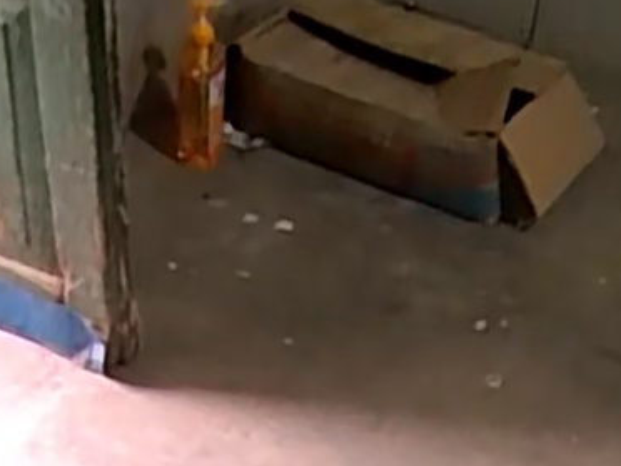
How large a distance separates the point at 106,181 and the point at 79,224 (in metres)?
0.087

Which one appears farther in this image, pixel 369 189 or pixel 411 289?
pixel 369 189

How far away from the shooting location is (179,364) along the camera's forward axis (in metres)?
1.495

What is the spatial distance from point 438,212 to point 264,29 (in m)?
0.512

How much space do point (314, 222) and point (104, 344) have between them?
444 mm

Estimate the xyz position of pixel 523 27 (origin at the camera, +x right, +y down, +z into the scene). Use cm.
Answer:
(45.9, -44.2, 247.1)

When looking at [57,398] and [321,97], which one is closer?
[57,398]

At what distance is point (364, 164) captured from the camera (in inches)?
69.84

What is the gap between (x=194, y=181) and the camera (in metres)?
1.795

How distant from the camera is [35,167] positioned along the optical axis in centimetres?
131.1

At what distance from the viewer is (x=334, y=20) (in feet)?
6.542

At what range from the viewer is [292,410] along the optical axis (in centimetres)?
141.3

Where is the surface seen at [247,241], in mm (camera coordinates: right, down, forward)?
(-92, 13, 1717)

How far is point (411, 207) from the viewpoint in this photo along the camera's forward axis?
1.730m

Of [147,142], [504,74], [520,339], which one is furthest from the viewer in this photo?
[147,142]

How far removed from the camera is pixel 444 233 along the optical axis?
5.583 feet

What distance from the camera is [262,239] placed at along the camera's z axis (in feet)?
5.619

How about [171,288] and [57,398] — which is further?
[171,288]

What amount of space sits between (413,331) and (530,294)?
181 mm

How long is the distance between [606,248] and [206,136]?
638mm

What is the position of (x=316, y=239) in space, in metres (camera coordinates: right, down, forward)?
(0.009, 0.010, 1.708)

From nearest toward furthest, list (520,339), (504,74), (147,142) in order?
(520,339) → (504,74) → (147,142)

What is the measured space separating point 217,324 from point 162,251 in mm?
157
